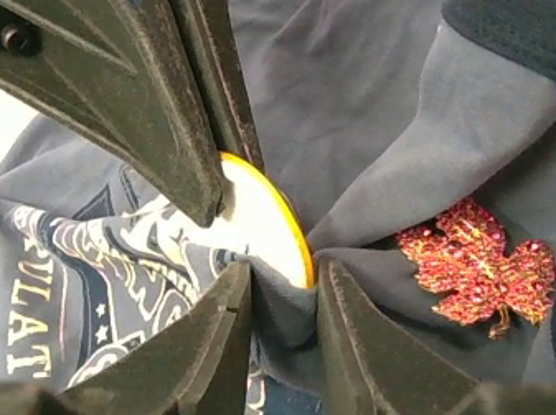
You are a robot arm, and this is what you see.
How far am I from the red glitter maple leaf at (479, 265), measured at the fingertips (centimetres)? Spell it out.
five centimetres
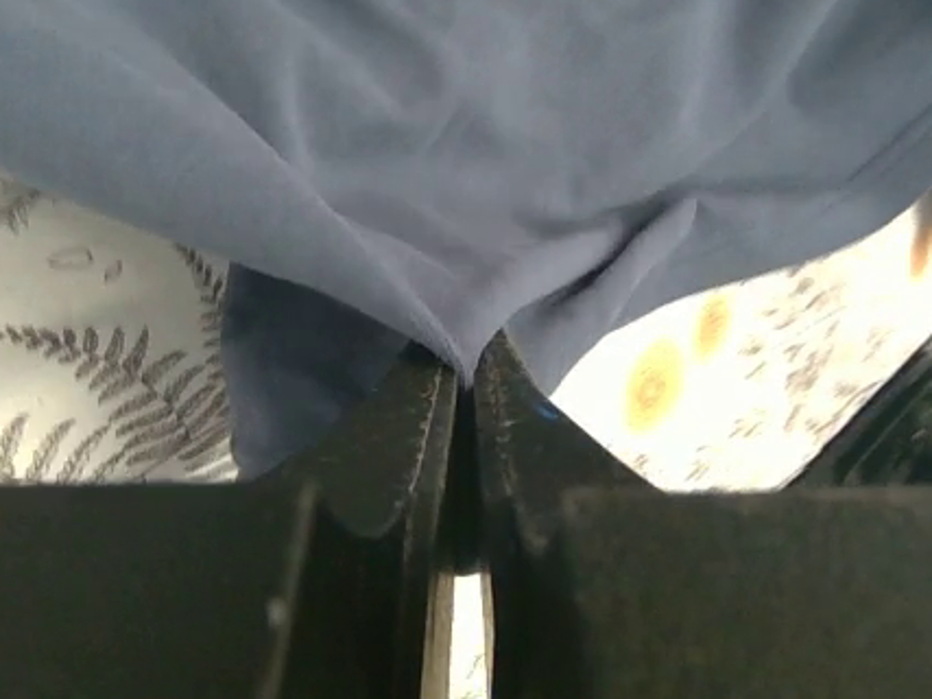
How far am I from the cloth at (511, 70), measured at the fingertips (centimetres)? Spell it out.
ten centimetres
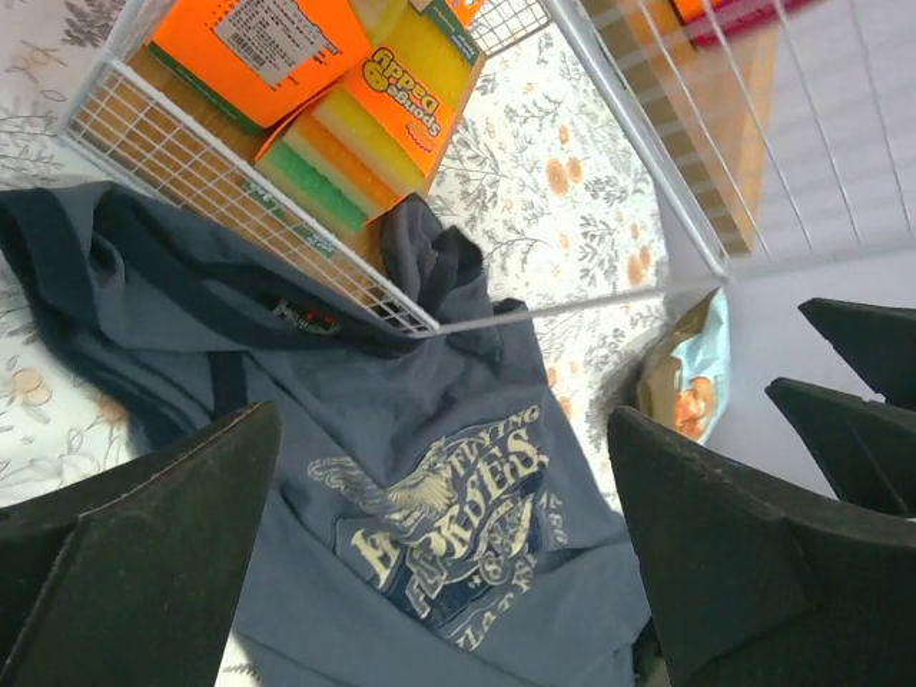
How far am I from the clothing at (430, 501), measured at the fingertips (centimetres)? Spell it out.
twenty-six centimetres
